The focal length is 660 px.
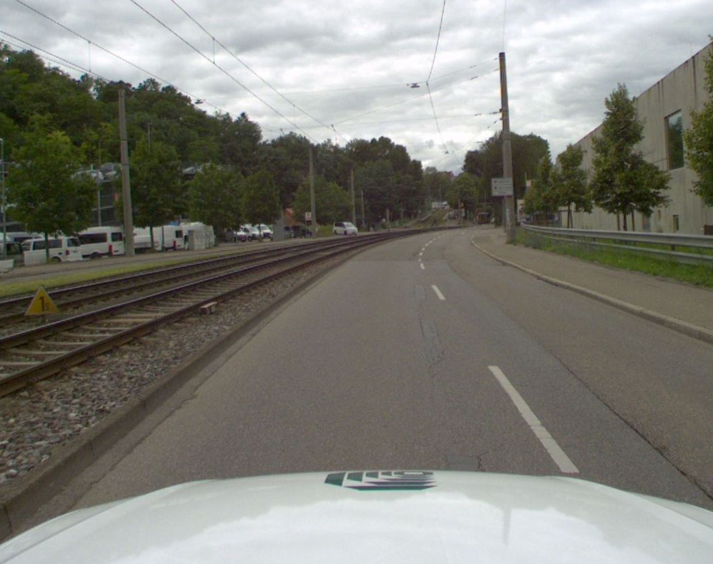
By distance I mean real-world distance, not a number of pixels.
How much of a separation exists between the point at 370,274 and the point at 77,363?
42.9 ft

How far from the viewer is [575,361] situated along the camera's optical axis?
7.35m

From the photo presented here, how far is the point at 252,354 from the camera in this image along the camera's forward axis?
780 cm

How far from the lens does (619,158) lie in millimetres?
25015

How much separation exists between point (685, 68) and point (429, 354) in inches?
980

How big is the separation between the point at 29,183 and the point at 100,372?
3301cm

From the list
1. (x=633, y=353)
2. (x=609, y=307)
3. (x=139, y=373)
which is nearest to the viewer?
(x=139, y=373)

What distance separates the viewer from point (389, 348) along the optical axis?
26.4ft

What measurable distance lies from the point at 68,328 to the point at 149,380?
5228 millimetres

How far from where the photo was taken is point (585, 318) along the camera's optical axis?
10.5m

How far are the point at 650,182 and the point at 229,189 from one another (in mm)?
42789

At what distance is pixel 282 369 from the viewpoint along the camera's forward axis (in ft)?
23.5

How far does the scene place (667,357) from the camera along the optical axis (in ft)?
24.8

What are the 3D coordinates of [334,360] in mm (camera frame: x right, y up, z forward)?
(-241, -835, 7432)

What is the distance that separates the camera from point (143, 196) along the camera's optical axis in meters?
48.4

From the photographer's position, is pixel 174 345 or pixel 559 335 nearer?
pixel 174 345

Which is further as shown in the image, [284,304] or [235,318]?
[284,304]

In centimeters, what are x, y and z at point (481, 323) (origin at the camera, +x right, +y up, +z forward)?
(185, -58, 990)

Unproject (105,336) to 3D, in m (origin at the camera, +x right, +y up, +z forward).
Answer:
(-3.74, -0.77, 10.10)

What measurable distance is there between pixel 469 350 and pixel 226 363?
9.16 feet

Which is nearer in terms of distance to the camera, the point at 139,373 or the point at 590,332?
the point at 139,373

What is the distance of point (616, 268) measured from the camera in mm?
18025

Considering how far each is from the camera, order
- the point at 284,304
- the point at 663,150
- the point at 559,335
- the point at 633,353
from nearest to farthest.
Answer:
the point at 633,353 → the point at 559,335 → the point at 284,304 → the point at 663,150
